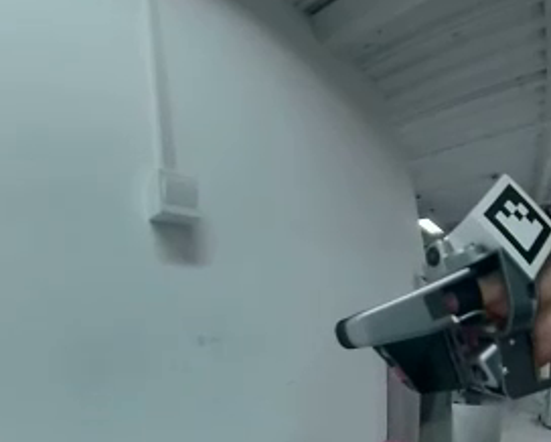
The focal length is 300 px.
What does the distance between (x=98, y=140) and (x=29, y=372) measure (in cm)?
39.4

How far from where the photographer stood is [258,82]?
0.960m

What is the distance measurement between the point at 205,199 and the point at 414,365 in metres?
0.500

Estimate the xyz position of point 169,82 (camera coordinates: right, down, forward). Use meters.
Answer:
(-0.215, -0.318, 0.661)

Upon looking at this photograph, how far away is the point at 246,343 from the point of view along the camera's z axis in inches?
23.81

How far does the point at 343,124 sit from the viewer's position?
1419 mm

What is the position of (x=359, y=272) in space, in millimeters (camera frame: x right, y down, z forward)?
(309, 177, 1142)

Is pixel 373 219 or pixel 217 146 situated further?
pixel 373 219

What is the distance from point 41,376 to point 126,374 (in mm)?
134

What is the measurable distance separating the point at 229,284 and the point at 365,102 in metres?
1.586

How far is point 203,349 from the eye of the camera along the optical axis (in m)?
0.515

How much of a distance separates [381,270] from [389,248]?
0.621ft

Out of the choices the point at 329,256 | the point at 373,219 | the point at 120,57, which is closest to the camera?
the point at 120,57

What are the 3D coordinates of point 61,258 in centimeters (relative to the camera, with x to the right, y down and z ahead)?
(-30.1, 3.9, 36.7)

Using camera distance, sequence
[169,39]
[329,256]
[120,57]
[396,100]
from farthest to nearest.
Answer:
[396,100]
[329,256]
[169,39]
[120,57]

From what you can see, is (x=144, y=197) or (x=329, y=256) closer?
(x=144, y=197)

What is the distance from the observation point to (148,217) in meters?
0.510

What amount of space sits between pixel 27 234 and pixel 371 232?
1243mm

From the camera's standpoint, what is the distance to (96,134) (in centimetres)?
47.9

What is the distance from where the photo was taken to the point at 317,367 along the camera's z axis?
79.1cm

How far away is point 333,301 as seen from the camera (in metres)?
0.940

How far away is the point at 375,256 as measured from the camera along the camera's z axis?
1.309 metres

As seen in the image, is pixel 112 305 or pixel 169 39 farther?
pixel 169 39
